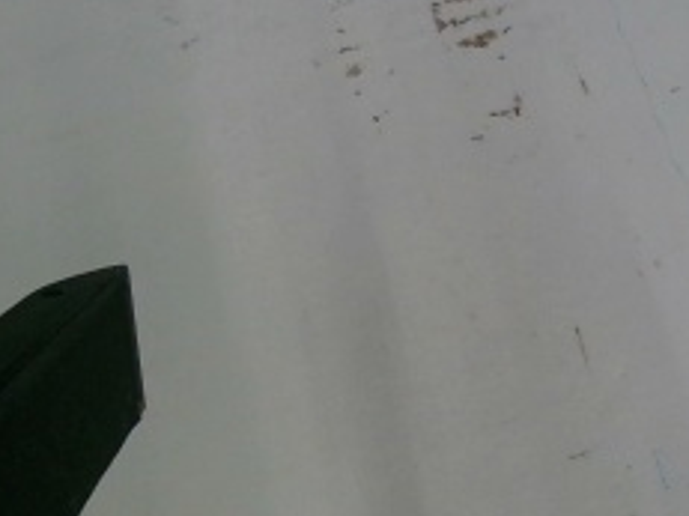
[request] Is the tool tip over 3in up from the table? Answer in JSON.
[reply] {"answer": true}
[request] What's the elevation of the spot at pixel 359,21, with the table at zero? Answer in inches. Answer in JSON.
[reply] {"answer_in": 0.0}
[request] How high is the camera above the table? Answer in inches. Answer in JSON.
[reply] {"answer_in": 9.5}
